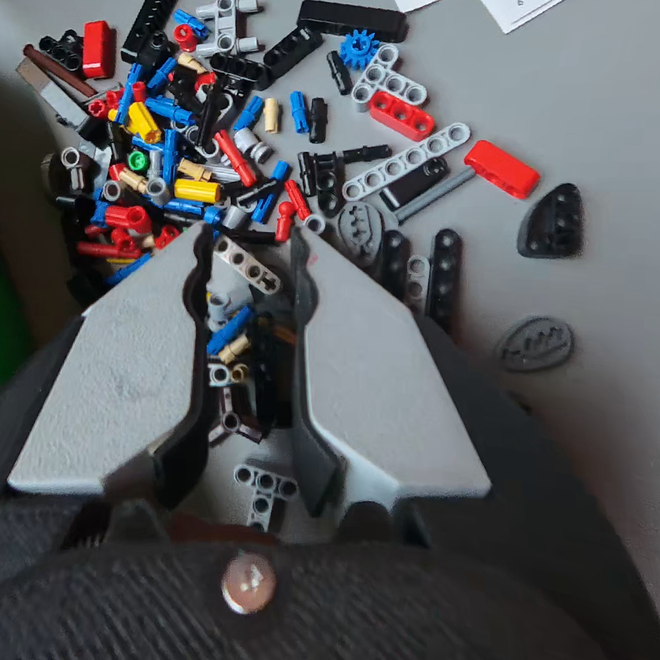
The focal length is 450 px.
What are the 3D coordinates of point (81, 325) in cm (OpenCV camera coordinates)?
(-5.1, -0.2, 8.4)

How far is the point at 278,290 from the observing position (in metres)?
0.156

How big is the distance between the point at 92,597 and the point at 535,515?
5.7 centimetres

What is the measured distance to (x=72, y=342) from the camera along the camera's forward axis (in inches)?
3.17

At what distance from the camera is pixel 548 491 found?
0.239 feet

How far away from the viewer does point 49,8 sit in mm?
159

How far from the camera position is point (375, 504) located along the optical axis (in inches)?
2.62

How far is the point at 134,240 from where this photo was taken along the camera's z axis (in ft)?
0.506

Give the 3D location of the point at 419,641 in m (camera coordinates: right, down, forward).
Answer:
(0.008, 0.031, 0.052)

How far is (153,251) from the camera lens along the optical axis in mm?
159

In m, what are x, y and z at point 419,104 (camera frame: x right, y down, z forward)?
(0.029, -0.080, 0.153)

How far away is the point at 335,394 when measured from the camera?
0.080 metres

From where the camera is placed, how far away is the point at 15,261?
16.5cm
